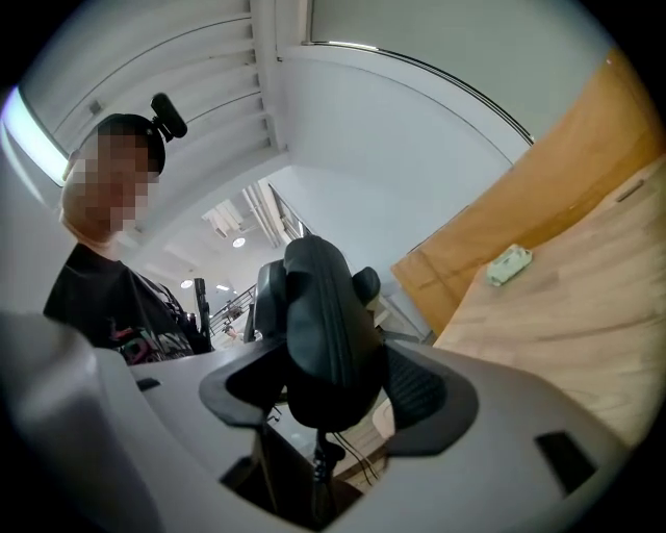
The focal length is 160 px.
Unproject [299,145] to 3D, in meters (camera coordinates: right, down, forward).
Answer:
(-0.326, -1.140, 1.297)

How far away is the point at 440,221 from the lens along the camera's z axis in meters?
0.718

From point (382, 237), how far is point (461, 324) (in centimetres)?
90.3

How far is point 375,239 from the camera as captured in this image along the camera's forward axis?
1.317 m

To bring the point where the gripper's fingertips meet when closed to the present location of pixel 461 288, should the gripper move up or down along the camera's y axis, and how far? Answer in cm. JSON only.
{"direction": "down", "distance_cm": 9.7}

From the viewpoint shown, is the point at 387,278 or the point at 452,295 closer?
the point at 452,295

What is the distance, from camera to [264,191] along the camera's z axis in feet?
12.197

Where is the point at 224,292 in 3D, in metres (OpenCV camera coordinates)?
(-3.453, 0.945, 4.357)

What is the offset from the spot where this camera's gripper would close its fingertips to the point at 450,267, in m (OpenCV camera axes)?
(0.649, -0.027, 0.633)

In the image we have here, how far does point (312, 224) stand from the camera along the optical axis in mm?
2329

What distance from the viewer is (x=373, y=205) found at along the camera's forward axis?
1.091 metres

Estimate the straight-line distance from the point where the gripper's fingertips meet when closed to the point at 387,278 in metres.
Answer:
1.495

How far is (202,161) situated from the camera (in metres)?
1.113

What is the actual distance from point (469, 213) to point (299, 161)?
1.612 m

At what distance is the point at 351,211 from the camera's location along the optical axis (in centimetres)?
135.8

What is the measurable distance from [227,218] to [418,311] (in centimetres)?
497.9

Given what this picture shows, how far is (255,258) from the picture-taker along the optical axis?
480.2 centimetres

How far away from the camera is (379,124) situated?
642mm

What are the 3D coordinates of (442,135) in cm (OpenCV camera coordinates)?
(45.3, -52.2, 45.8)

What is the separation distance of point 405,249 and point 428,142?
2.320 feet

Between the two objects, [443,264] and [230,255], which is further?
[230,255]

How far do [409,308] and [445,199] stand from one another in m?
0.895

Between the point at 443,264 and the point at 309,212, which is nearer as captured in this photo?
the point at 443,264

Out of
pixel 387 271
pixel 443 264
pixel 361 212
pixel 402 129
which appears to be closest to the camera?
pixel 402 129

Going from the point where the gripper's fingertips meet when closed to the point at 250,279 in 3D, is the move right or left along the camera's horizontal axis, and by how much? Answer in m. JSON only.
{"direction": "left", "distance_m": 2.629}

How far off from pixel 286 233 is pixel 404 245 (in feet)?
15.913

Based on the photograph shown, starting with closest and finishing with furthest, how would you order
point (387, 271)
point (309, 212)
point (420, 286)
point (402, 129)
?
1. point (402, 129)
2. point (420, 286)
3. point (387, 271)
4. point (309, 212)
